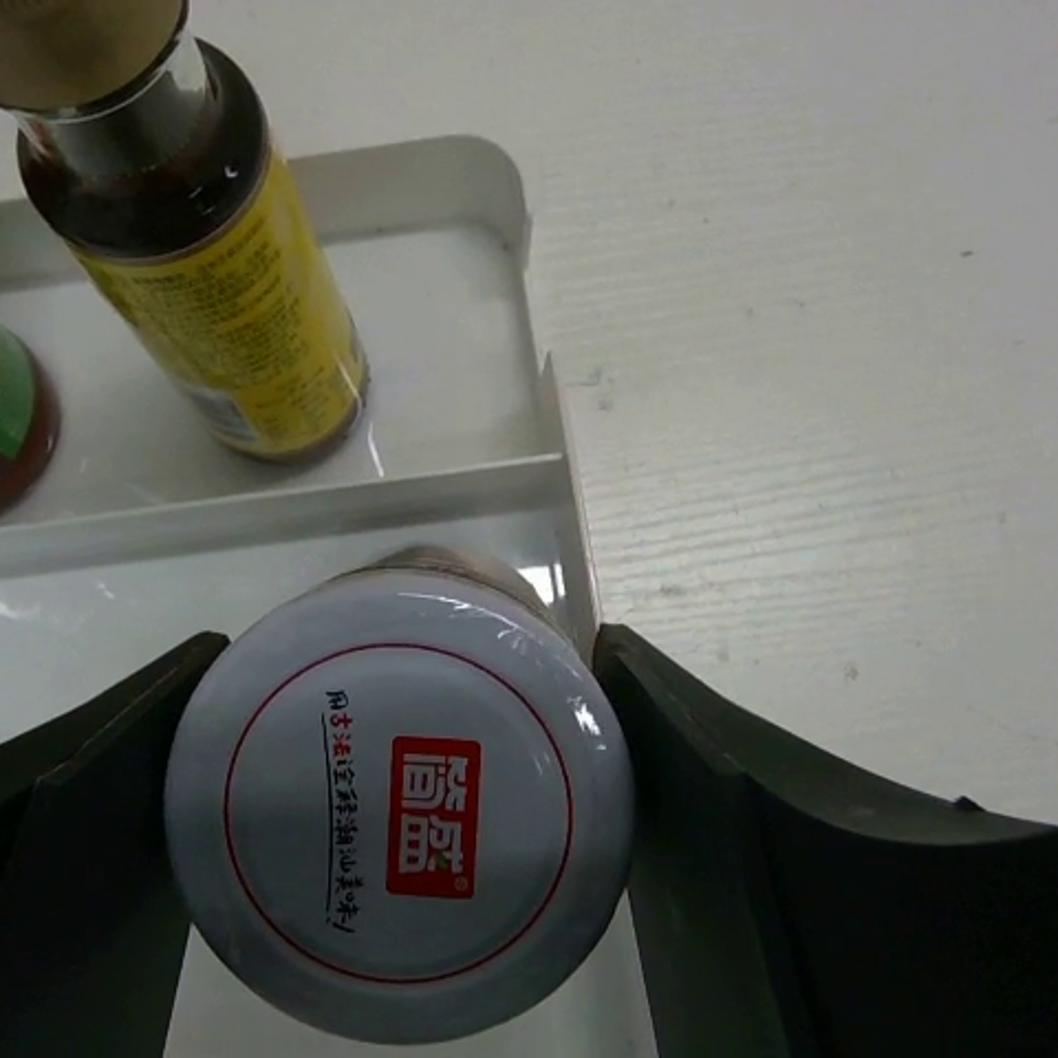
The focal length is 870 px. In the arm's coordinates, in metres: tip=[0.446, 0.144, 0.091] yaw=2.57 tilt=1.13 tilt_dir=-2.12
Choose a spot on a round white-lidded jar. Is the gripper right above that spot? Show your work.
Round white-lidded jar: at (400, 823)
Spot straight below the gripper: (413, 649)
Gap right in the picture ≈ 0.003 m
Gap up in the picture ≈ -0.025 m
Picture right, in the arm's axes = (cos(yaw), sin(yaw)) = (cos(2.57), sin(2.57)) = (-0.841, 0.541)
Picture up, in the arm's axes = (-sin(yaw), cos(yaw)) = (-0.541, -0.841)
Move = gap right × picture right + gap up × picture up = 0.003 × (-0.841, 0.541) + (-0.025) × (-0.541, -0.841) = (0.011, 0.023) m
New position = tip + move = (0.446, 0.144) + (0.011, 0.023) = (0.457, 0.167) m
Length of the move = √(0.011² + 0.023²) = 0.025 m
Lined up (within 0.02 m)? 0.025 ≥ 0.02, so no
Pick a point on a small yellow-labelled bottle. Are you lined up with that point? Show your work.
Small yellow-labelled bottle: at (208, 252)
Spot straight below the gripper: (413, 649)
Gap right in the picture ≈ -0.027 m
Gap up in the picture ≈ 0.055 m
Picture right, in the arm's axes = (cos(yaw), sin(yaw)) = (cos(2.57), sin(2.57)) = (-0.841, 0.541)
Picture up, in the arm's axes = (-sin(yaw), cos(yaw)) = (-0.541, -0.841)
Move = gap right × picture right + gap up × picture up = -0.027 × (-0.841, 0.541) + 0.055 × (-0.541, -0.841) = (-0.007, -0.061) m
New position = tip + move = (0.446, 0.144) + (-0.007, -0.061) = (0.439, 0.083) m
Length of the move = √((-0.007)² + (-0.061)²) = 0.061 m
Lined up (within 0.02 m)? 0.061 ≥ 0.02, so no
